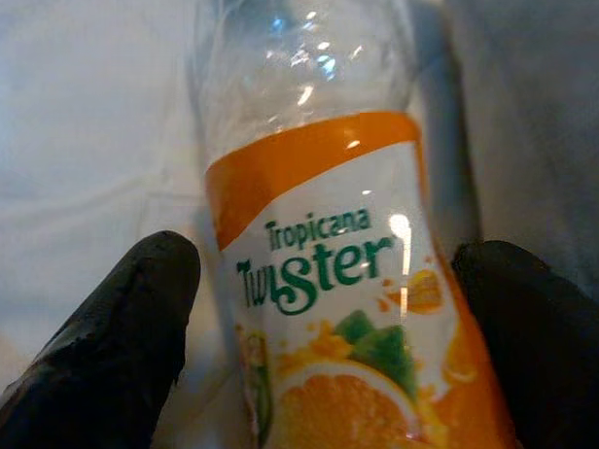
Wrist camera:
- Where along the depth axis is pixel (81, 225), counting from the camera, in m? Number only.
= 0.105
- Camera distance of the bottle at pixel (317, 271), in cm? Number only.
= 7.2
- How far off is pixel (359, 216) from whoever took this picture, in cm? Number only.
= 7.2
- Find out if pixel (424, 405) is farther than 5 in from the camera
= No
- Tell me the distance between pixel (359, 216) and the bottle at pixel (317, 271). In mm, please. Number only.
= 13
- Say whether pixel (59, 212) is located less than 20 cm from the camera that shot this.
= Yes
